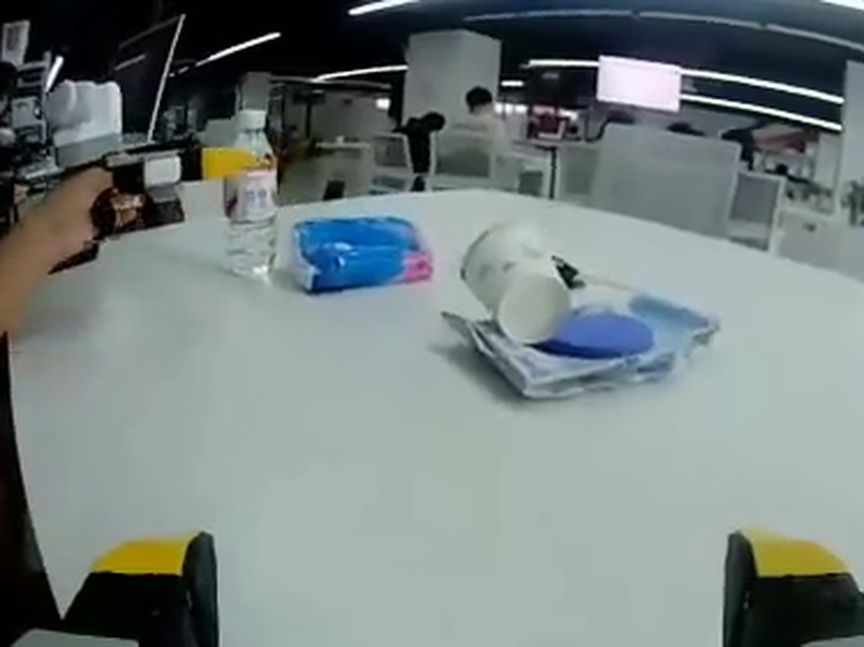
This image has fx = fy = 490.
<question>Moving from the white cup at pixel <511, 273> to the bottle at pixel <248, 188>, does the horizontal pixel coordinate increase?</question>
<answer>No</answer>
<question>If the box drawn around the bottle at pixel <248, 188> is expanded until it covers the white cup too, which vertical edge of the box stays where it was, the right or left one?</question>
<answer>Left</answer>
